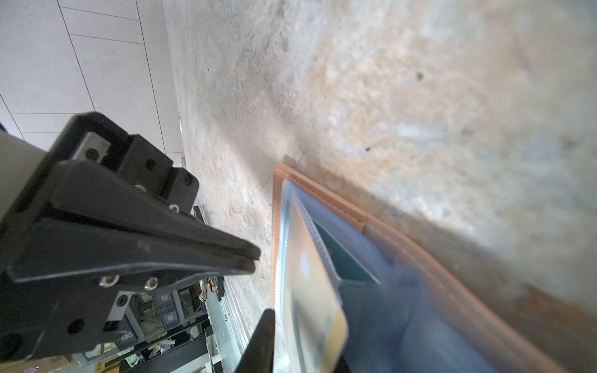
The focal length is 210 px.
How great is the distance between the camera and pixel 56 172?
0.085 metres

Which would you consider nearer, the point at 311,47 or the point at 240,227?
the point at 311,47

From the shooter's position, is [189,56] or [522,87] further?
[189,56]

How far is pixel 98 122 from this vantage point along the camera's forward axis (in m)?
0.107

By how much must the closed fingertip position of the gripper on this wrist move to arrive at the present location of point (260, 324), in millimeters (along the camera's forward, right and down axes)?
(-15, -9, -7)

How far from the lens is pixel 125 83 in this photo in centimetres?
47.4

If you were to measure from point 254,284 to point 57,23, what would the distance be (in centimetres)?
58.0

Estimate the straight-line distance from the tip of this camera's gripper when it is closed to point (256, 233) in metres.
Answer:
0.084

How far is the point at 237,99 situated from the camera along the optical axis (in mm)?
154

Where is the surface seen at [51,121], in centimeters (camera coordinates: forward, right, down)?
(44.8, -50.4, -16.1)

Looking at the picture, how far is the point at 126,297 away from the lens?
12.0 centimetres

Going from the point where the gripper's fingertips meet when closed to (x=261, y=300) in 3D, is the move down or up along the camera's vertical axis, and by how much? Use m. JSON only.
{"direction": "down", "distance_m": 0.035}

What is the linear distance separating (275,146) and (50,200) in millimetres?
95

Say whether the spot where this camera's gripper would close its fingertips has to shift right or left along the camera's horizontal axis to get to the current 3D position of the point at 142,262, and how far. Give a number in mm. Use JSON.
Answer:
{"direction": "left", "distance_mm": 49}

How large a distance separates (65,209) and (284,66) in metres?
0.102

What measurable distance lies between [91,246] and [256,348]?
0.215 feet

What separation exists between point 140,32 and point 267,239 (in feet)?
1.805

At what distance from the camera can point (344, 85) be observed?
0.227 feet

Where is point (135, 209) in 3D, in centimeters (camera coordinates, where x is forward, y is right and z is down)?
(7.8, -5.6, 0.3)

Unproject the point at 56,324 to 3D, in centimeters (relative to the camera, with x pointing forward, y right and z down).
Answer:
(8.8, -9.8, 4.8)

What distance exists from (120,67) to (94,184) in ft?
1.788

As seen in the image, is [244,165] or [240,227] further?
[240,227]

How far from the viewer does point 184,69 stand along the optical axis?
32.5cm

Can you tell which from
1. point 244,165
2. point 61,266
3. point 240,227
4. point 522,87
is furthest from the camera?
point 240,227

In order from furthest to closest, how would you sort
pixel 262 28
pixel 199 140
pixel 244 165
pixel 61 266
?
pixel 199 140 → pixel 244 165 → pixel 262 28 → pixel 61 266

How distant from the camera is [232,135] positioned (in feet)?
0.592

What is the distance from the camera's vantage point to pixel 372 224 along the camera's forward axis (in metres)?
0.071
